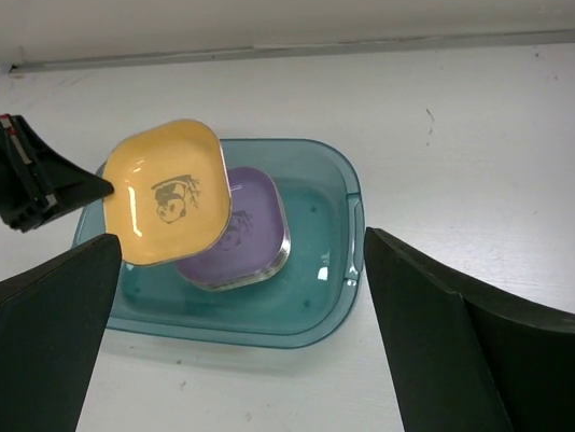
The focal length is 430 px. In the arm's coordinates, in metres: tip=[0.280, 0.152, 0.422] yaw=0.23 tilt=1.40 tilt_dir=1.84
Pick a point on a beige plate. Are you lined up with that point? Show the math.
Beige plate: pixel (166, 211)
Going straight down, the gripper lands at: (337, 371)
Gap right in the picture ≈ -0.152 m
Gap up in the picture ≈ 0.145 m
Picture right, in the arm's axes = (cos(yaw), sin(yaw)) = (cos(0.23), sin(0.23)) = (0.974, 0.228)
Picture up, in the arm's axes = (-sin(yaw), cos(yaw)) = (-0.228, 0.974)
Move = gap right × picture right + gap up × picture up = -0.152 × (0.974, 0.228) + 0.145 × (-0.228, 0.974) = (-0.181, 0.107) m
Goal = tip + move = (0.280, 0.152) + (-0.181, 0.107) = (0.099, 0.259) m
Length of the move = √((-0.181)² + 0.107²) = 0.210 m
Lined up (within 0.02 m)? 0.210 ≥ 0.02, so no
